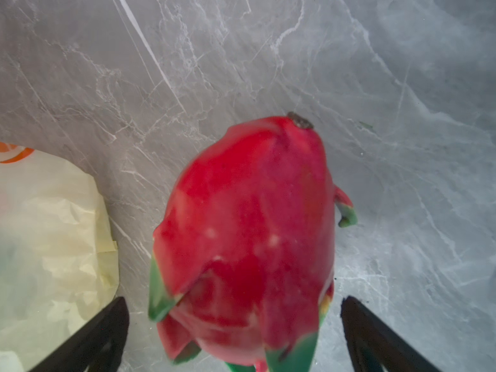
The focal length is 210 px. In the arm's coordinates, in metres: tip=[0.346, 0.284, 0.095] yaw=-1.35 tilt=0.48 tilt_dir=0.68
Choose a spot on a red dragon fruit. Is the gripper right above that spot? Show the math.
Red dragon fruit: at (244, 255)
Going straight down, the gripper lands at: (232, 307)
Error right in the image ≈ 0.009 m
Error up in the image ≈ 0.029 m
Image right, in the arm's axes = (cos(yaw), sin(yaw)) = (cos(-1.35), sin(-1.35)) = (0.219, -0.976)
Image up, in the arm's axes = (-sin(yaw), cos(yaw)) = (0.976, 0.219)
Move = error right × image right + error up × image up = 0.009 × (0.219, -0.976) + 0.029 × (0.976, 0.219) = (0.030, -0.002) m
New position = tip + move = (0.346, 0.284) + (0.030, -0.002) = (0.376, 0.282) m
Length of the move = √(0.030² + (-0.002)²) = 0.030 m
Lined up (within 0.02 m)? 0.030 ≥ 0.02, so no
